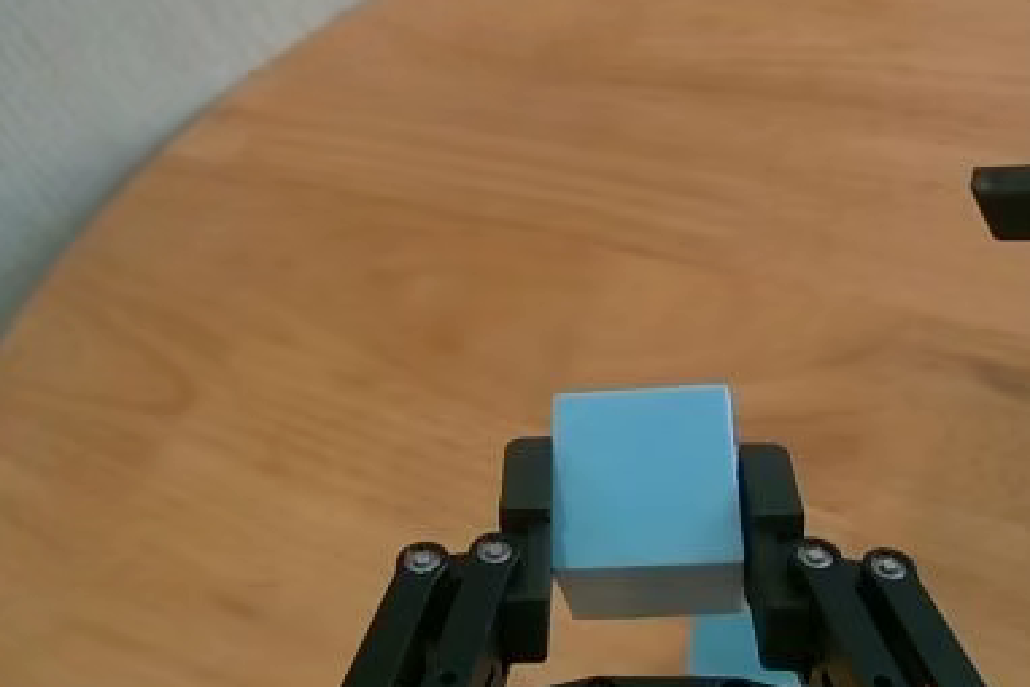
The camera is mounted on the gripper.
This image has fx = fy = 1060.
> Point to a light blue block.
(643, 499)
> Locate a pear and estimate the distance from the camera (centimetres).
I can't answer that: there isn't a pear in the photo.
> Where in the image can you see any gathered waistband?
The camera can't see the gathered waistband from here.
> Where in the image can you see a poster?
The camera can't see the poster from here.
